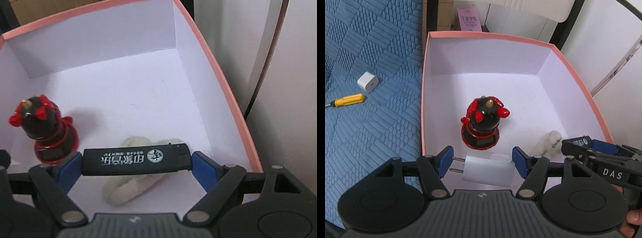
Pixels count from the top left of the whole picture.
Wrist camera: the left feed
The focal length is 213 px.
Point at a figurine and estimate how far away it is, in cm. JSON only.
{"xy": [49, 130], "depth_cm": 24.3}
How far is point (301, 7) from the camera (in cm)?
15.6
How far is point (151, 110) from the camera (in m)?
0.31
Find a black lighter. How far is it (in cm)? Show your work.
Pixel: (135, 159)
Endpoints: (135, 146), (137, 175)
Apparent span = sqrt((137 - 135)^2 + (175 - 146)^2) = 29 px
True span ≈ 1.7 cm
Distance from the camera = focal length * true span / apparent span = 213 * 1.7 / 29 = 12.5 cm
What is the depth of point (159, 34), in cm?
34.3
